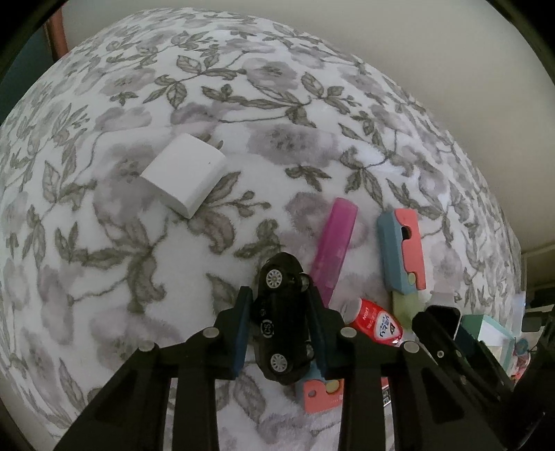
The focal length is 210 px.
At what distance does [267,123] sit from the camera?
0.147 m

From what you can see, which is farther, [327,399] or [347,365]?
[327,399]

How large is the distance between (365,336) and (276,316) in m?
0.044

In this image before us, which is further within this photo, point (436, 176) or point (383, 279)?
point (436, 176)

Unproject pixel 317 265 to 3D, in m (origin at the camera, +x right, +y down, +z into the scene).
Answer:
(0.027, 0.017, 0.136)

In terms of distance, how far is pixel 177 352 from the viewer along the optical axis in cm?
6.6

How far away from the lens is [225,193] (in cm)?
14.1

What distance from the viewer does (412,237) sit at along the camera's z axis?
14.8 cm

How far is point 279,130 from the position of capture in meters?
0.148

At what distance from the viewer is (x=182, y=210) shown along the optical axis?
12.0cm

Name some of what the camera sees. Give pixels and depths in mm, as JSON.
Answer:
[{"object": "purple case", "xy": [334, 243], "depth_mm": 142}, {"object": "white box", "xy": [183, 175], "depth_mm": 111}, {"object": "red tube", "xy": [376, 320], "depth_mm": 125}, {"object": "black toy car", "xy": [283, 318], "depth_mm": 97}]

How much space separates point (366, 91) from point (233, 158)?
0.217 meters

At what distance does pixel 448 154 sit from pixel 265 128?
29.9 centimetres

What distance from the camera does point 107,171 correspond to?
0.121 meters

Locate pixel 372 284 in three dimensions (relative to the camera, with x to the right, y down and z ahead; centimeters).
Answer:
(7.4, 3.6, 15.1)

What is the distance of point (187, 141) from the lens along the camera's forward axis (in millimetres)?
117

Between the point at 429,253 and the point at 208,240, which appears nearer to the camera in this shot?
the point at 208,240

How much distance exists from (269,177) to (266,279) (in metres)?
0.079
